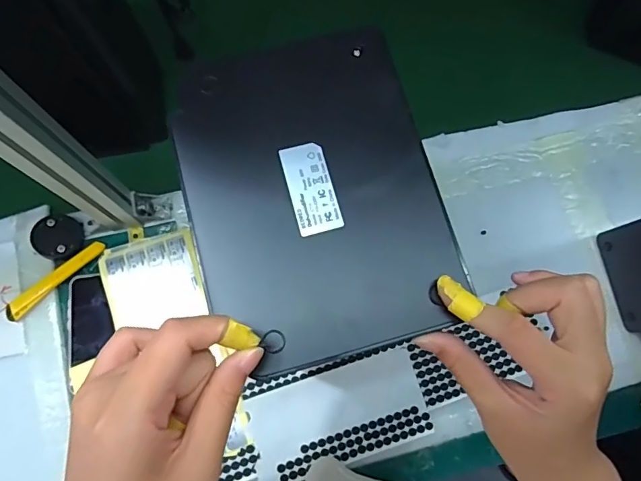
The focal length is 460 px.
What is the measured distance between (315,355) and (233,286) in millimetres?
58

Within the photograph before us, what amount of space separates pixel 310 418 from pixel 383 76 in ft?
1.394

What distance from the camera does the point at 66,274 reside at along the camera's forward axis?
0.594 m

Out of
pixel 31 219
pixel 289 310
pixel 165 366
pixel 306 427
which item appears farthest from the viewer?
pixel 31 219

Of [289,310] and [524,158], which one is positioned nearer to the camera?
[289,310]

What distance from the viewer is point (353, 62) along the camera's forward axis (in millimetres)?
288

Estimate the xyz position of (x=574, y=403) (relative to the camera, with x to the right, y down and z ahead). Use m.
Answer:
(0.124, 0.080, 0.224)

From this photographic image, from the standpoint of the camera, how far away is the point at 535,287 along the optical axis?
0.238 meters

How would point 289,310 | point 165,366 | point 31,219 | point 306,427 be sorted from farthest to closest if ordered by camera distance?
1. point 31,219
2. point 306,427
3. point 289,310
4. point 165,366

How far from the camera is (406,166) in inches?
10.64

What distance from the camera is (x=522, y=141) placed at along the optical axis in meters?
0.648

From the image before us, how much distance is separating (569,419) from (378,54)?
231 mm

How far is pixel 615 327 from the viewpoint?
60.3 centimetres

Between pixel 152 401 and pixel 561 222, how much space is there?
0.602 meters

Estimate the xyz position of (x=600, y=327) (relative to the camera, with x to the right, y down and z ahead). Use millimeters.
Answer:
(142, 44, 232)

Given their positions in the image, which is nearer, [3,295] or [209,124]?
[209,124]

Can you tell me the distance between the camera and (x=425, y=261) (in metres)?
0.255

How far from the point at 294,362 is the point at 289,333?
15 millimetres

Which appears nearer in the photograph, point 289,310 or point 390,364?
point 289,310

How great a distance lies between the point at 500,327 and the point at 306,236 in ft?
0.367

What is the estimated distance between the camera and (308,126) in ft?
0.906

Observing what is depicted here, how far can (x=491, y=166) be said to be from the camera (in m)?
0.642

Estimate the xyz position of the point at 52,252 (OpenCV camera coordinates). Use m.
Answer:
(-0.345, 0.015, 0.591)
